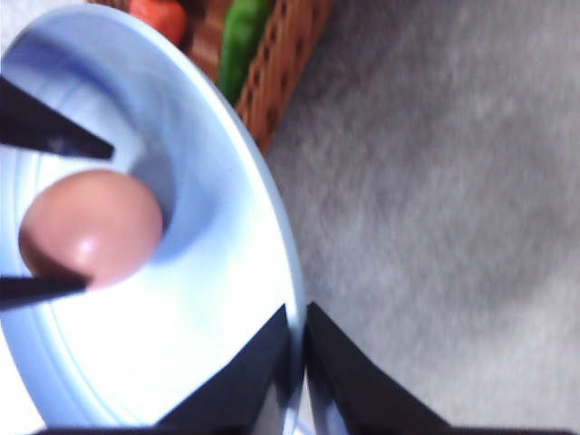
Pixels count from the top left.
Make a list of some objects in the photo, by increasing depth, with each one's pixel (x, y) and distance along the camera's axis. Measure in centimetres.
1. brown wicker basket: [294, 28], 20.8 cm
2. green chili pepper: [245, 20], 23.1 cm

